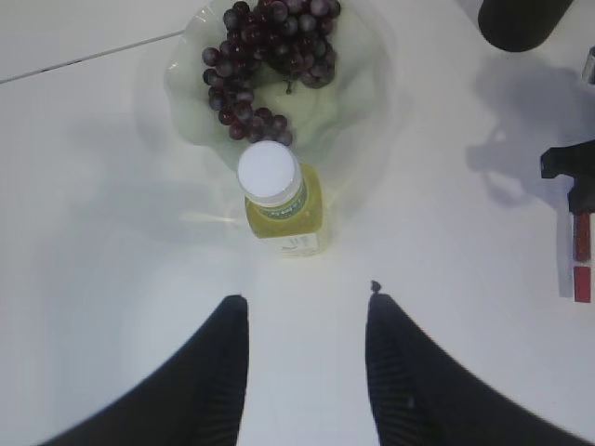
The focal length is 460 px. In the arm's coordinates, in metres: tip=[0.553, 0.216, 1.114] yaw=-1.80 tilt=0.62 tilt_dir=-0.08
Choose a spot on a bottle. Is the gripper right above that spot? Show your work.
Bottle: pixel (282, 188)
Going straight down, the gripper lands at: (338, 325)
Error right in the picture ≈ -0.029 m
Error up in the picture ≈ 0.084 m
Picture right, in the arm's axes = (cos(yaw), sin(yaw)) = (cos(-1.80), sin(-1.80)) = (-0.227, -0.974)
Picture up, in the arm's axes = (-sin(yaw), cos(yaw)) = (0.974, -0.227)
Move = error right × picture right + error up × picture up = -0.029 × (-0.227, -0.974) + 0.084 × (0.974, -0.227) = (0.088, 0.009) m
Target = tip + move = (0.553, 0.216) + (0.088, 0.009) = (0.641, 0.225) m
Distance to move = √(0.088² + 0.009²) = 0.088 m
Lined up (within 0.02 m)? 0.088 ≥ 0.02, so no
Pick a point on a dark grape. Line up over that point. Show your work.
Dark grape: pixel (232, 20)
Going straight down, the gripper lands at: (338, 325)
Error right in the picture ≈ -0.102 m
Error up in the picture ≈ 0.303 m
Picture right, in the arm's axes = (cos(yaw), sin(yaw)) = (cos(-1.80), sin(-1.80)) = (-0.227, -0.974)
Picture up, in the arm's axes = (-sin(yaw), cos(yaw)) = (0.974, -0.227)
Move = error right × picture right + error up × picture up = -0.102 × (-0.227, -0.974) + 0.303 × (0.974, -0.227) = (0.318, 0.031) m
Target = tip + move = (0.553, 0.216) + (0.318, 0.031) = (0.871, 0.247) m
Distance to move = √(0.318² + 0.031²) = 0.320 m
Lined up before the move (within 0.02 m)? 0.320 ≥ 0.02, so no
